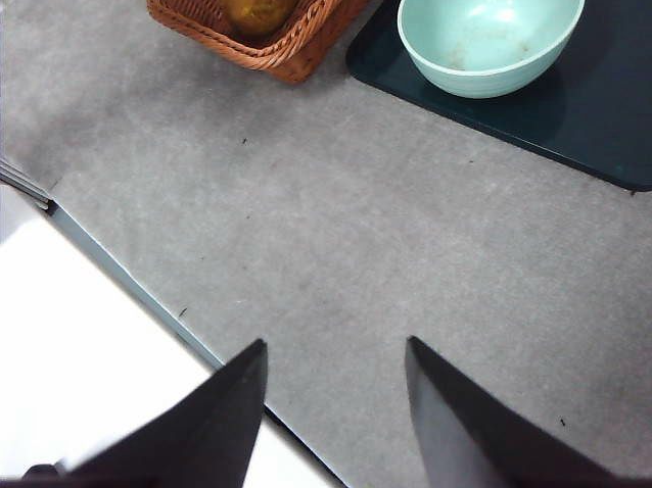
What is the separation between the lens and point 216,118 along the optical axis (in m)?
0.432

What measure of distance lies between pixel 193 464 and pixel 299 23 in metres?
0.343

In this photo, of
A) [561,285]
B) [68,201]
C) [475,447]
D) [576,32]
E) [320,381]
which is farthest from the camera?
[68,201]

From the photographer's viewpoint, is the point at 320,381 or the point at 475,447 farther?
the point at 320,381

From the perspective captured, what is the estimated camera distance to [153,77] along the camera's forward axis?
1.582 ft

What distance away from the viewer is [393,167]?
1.157 ft

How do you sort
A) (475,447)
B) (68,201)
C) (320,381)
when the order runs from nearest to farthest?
1. (475,447)
2. (320,381)
3. (68,201)

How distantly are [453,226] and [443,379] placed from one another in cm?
23.8

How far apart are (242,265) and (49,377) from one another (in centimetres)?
18.4

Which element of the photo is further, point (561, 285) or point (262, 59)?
point (262, 59)

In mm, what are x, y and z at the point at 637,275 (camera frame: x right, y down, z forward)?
(186, 19, 273)

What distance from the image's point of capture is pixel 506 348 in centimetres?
28.2

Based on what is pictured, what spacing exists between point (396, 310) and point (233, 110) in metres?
0.245

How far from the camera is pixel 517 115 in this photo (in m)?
0.332

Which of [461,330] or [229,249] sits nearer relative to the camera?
[461,330]

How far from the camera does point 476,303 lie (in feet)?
0.974

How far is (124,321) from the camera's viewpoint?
0.378 metres

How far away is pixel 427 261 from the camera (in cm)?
31.7

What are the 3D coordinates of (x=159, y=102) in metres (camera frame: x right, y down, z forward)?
(-0.166, -0.142, 0.465)

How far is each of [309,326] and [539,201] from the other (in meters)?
0.179

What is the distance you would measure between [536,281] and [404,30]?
0.634ft

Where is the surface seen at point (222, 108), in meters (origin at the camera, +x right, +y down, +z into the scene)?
(-0.097, -0.127, 0.435)

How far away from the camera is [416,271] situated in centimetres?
31.7
